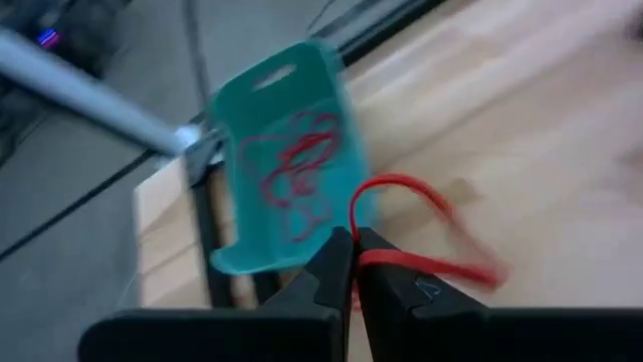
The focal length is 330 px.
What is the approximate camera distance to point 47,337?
176.8cm

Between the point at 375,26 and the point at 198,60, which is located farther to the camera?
the point at 198,60

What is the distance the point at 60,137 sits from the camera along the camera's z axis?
2502 mm

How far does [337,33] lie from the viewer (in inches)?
15.51

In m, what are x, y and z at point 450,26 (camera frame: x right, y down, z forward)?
(0.133, -0.165, 0.340)

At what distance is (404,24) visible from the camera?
1.183ft

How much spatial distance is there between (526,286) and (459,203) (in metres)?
0.078

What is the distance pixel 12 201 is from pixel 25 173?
0.232m

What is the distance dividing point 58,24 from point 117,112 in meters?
1.659

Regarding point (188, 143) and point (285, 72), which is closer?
point (285, 72)

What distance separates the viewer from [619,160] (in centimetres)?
23.9

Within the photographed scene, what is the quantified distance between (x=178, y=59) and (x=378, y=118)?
217.6cm

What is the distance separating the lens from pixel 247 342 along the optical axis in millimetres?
36

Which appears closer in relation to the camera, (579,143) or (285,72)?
(579,143)

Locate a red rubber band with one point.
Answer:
(427, 226)

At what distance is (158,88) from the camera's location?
6.926 feet

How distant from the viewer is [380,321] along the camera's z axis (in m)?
0.076

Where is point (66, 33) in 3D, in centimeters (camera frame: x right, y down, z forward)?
(-193.8, -113.0, 242.3)
